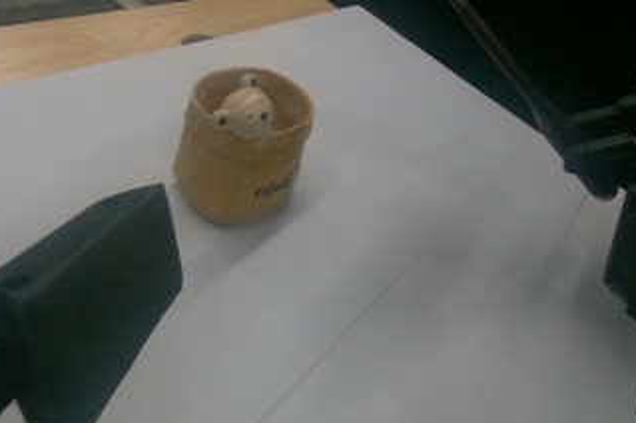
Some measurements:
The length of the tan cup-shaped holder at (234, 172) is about 0.11 m.
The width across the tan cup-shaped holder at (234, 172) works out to 0.07 m.
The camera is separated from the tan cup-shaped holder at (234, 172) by 0.26 m.
